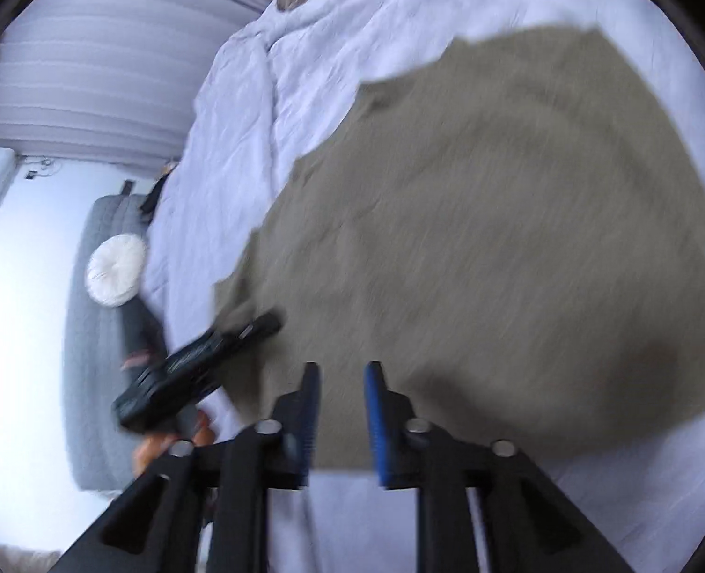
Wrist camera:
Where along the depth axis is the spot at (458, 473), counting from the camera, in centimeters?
Maybe 6.1 cm.
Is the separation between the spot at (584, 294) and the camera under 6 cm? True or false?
false
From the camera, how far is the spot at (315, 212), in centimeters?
Maybe 26.4 cm.
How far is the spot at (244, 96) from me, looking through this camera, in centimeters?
52.1 cm from the camera.
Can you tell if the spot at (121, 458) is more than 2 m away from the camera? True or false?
false
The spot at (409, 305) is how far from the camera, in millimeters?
I'd estimate 179 mm.
